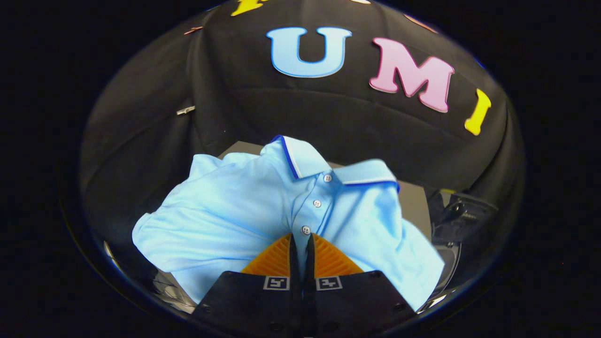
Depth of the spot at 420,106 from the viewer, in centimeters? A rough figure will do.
47

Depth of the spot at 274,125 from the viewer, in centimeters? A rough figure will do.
71

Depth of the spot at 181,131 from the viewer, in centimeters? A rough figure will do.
63

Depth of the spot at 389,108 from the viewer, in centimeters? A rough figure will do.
53

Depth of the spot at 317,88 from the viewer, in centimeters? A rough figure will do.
54

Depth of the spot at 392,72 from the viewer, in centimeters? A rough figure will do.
40

